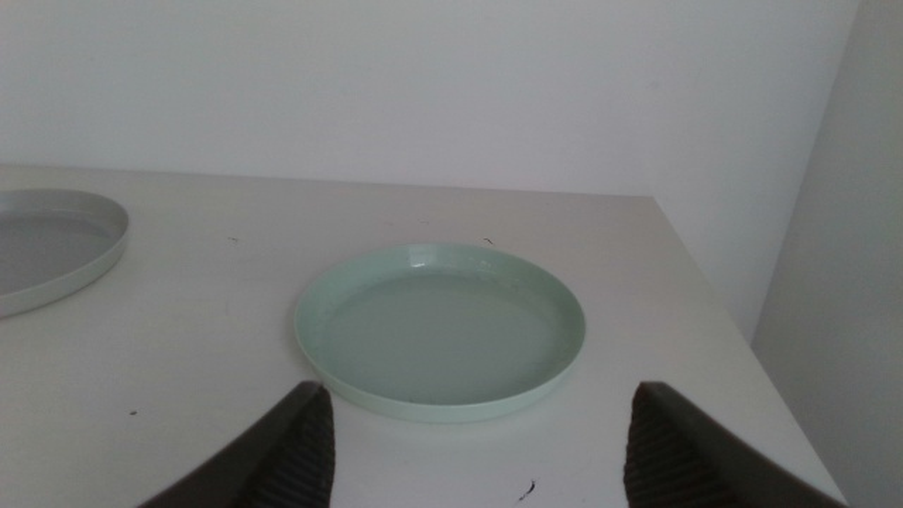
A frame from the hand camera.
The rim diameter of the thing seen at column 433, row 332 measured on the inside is 0.180 meters.
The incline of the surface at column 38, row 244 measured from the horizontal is 1°.
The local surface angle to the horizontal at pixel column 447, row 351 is 1°.
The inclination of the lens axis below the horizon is 28°.
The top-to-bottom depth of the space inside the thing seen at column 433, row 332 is 0.017 meters.
